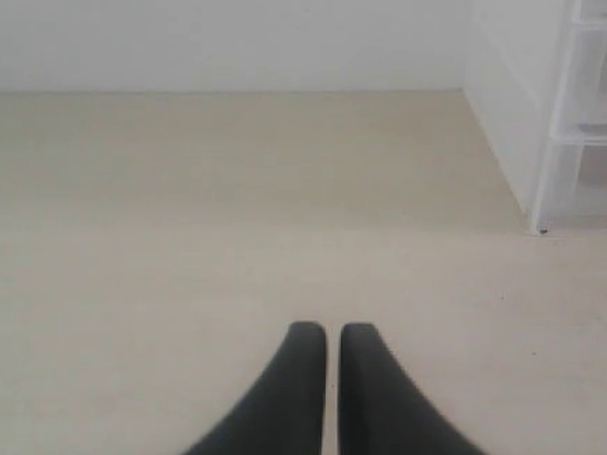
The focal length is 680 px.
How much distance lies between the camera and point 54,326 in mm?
415

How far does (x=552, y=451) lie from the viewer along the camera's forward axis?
1.067 ft

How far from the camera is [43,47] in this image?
2.183ft

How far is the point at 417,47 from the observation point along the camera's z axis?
2.124 feet

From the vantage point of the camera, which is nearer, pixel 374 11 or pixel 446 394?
pixel 446 394

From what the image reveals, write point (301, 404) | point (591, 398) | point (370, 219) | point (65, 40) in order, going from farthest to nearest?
point (65, 40) → point (370, 219) → point (591, 398) → point (301, 404)

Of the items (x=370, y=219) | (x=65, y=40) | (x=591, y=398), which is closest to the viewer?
(x=591, y=398)

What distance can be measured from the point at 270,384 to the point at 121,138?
56.0 cm

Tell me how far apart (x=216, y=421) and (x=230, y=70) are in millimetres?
407

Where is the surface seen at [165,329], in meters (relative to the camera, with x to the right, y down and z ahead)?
(-0.081, 0.060, 0.408)

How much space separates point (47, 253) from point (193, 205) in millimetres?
106

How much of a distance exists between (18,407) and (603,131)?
0.383 m

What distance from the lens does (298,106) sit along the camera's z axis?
2.192 feet

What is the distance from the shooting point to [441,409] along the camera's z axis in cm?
34.9

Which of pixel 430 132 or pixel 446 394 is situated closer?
pixel 446 394

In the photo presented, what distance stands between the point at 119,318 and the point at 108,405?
6.8 centimetres

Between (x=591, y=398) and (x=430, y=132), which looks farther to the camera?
(x=430, y=132)

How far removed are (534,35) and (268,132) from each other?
9.94 inches

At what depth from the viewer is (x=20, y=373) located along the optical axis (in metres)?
0.385

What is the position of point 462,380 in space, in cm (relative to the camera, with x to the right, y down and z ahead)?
(8.5, 8.2, 36.5)

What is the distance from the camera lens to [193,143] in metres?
0.608

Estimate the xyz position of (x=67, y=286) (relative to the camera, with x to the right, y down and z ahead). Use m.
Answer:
(-0.150, 0.037, 0.446)

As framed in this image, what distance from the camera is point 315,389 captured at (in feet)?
0.298
